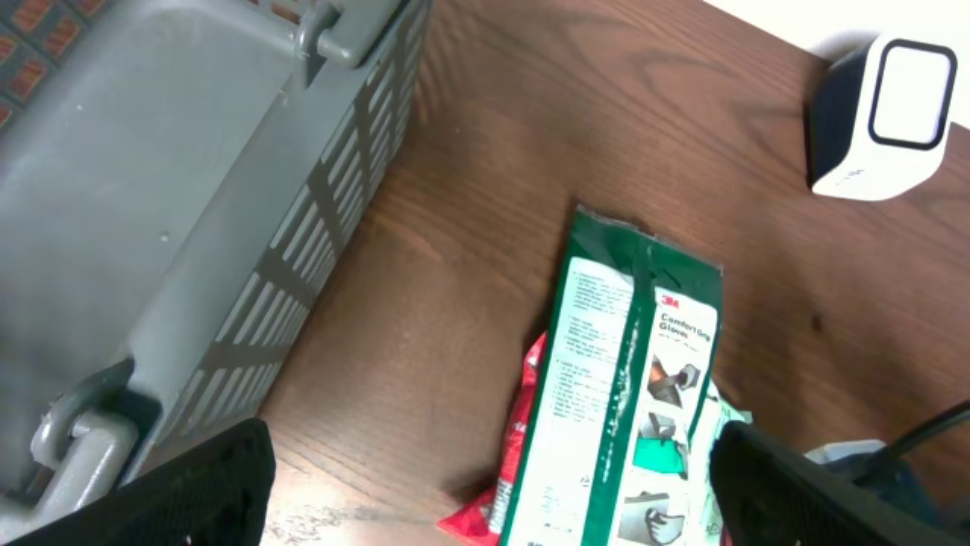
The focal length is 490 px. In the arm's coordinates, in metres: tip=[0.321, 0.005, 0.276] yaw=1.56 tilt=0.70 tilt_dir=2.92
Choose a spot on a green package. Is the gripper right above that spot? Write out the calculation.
Green package: pixel (600, 493)
Where the gripper would land: (419, 401)
Gap right in the image ≈ 0.122 m
Gap up in the image ≈ -0.058 m
Image right, in the arm's axes = (cos(yaw), sin(yaw)) = (cos(1.56), sin(1.56)) = (0.011, 1.000)
Image up, in the arm's axes = (-sin(yaw), cos(yaw)) = (-1.000, 0.011)
Move = gap right · image right + gap up · image up = 0.122 · (0.011, 1.000) + (-0.058) · (-1.000, 0.011) = (0.059, 0.121) m
Goal = tip + move = (0.321, 0.005) + (0.059, 0.121) = (0.380, 0.126) m
Distance to move = √(0.059² + 0.121²) = 0.135 m
Lined up (within 0.02 m)? 0.135 ≥ 0.02, so no
